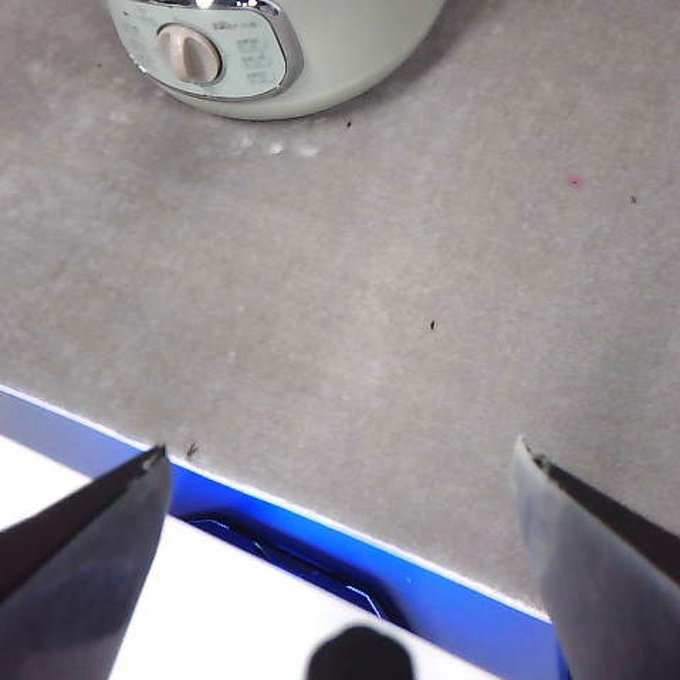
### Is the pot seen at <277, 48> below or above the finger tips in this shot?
Above

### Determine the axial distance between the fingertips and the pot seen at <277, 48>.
294mm

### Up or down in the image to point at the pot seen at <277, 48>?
Up

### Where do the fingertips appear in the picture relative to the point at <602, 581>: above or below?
Above

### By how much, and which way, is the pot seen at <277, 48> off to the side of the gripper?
Left by 43mm

